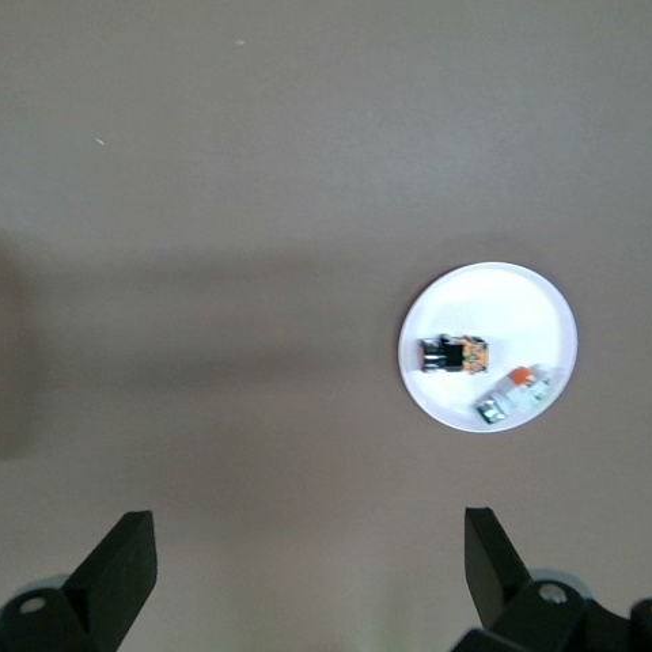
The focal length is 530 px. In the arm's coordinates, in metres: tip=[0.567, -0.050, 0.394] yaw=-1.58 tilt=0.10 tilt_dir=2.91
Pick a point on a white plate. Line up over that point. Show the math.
White plate: pixel (505, 304)
Going straight down, the gripper lands at: (338, 303)
Gap right in the image ≈ 0.175 m
Gap up in the image ≈ -0.002 m
Image right, in the arm's axes = (cos(yaw), sin(yaw)) = (cos(-1.58), sin(-1.58)) = (-0.009, -1.000)
Image up, in the arm's axes = (-sin(yaw), cos(yaw)) = (1.000, -0.009)
Move = gap right × image right + gap up × image up = 0.175 × (-0.009, -1.000) + (-0.002) × (1.000, -0.009) = (-0.004, -0.175) m
Target = tip + move = (0.567, -0.050) + (-0.004, -0.175) = (0.563, -0.225) m
Length of the move = √((-0.004)² + (-0.175)²) = 0.175 m
Lined up already (within 0.02 m)? 0.175 ≥ 0.02, so no
